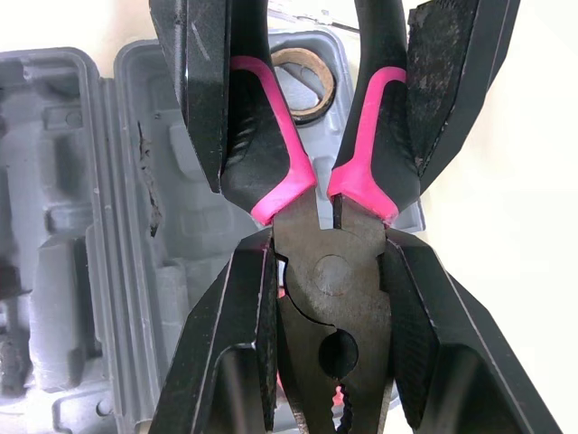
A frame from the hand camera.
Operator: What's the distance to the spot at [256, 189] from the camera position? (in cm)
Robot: About 7.9 centimeters.
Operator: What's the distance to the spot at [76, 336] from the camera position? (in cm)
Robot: About 15.6 centimeters.
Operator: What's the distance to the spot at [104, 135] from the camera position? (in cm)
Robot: About 16.4 centimeters.
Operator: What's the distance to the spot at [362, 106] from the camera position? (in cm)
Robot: About 8.6 centimeters.
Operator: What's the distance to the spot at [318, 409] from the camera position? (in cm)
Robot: About 7.2 centimeters.
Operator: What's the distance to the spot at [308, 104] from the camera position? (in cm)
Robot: About 18.3 centimeters.
